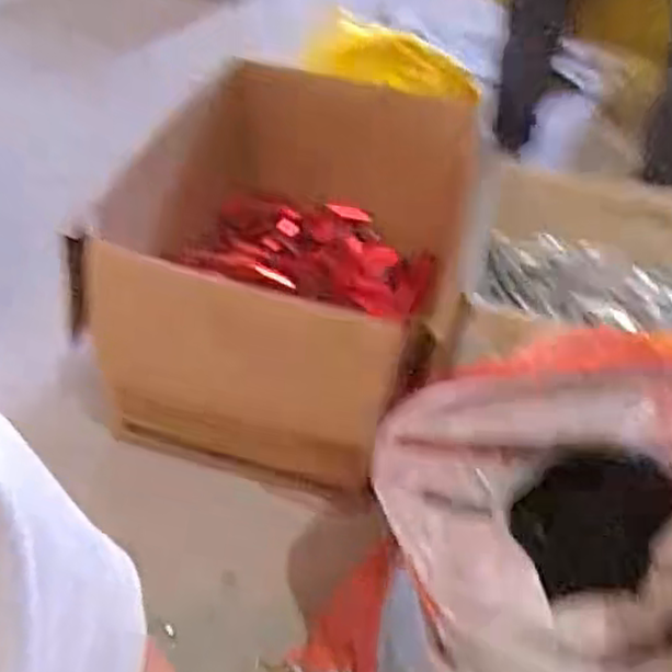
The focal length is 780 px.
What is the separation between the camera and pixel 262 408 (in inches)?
40.59

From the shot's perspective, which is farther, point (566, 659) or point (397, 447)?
point (397, 447)

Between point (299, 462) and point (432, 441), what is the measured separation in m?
0.327

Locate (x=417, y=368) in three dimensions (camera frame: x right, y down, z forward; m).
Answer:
(0.093, 0.039, 0.908)

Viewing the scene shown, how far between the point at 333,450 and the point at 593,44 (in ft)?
4.685

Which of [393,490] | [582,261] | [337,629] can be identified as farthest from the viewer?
[582,261]

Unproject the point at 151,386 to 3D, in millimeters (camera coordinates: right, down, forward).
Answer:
(-256, 71, 1072)

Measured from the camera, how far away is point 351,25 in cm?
187.1

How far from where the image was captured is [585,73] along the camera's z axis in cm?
216.2

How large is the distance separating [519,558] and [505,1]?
5.279 ft

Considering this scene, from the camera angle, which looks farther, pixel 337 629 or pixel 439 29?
pixel 439 29

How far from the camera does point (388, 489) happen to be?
716 millimetres

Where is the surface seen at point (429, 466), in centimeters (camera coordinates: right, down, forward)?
(9.2, 13.1, 78.0)

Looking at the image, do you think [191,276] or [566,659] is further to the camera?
[191,276]

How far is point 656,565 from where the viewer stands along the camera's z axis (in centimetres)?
76.5

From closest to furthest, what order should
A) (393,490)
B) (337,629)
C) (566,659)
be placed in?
(566,659)
(393,490)
(337,629)

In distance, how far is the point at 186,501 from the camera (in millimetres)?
1121

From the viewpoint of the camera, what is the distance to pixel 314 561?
1.089 meters

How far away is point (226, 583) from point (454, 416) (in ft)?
1.687

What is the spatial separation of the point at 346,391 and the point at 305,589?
12.33 inches

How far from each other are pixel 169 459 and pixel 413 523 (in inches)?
20.71

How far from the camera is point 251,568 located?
1.103m

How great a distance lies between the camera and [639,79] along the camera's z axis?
2.067 meters
